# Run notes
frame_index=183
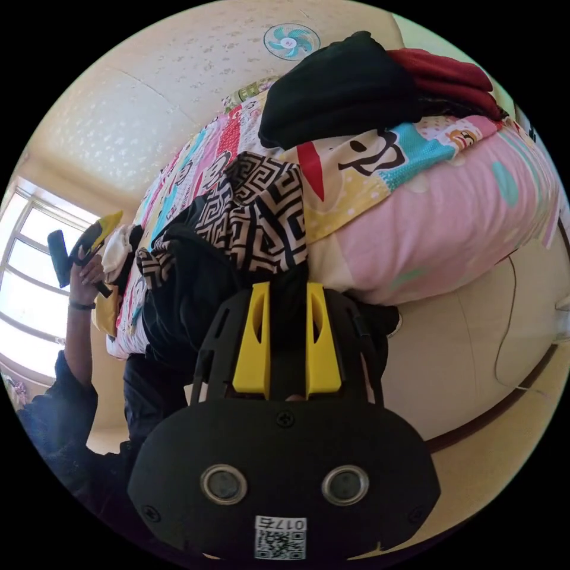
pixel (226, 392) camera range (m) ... 0.057
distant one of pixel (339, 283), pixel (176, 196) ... pixel (176, 196)
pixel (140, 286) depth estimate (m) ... 0.482
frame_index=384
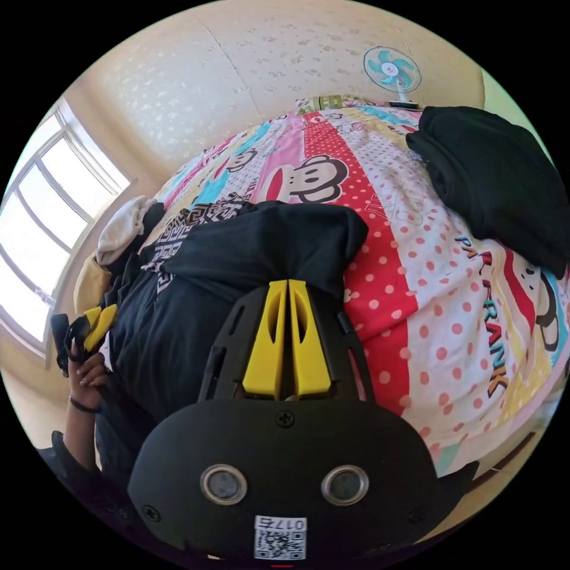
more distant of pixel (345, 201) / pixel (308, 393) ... pixel (345, 201)
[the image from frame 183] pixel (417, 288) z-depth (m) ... 0.191
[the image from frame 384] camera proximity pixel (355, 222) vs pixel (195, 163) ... pixel (355, 222)
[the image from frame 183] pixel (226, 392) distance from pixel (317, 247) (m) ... 0.180
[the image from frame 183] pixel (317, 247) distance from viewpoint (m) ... 0.197
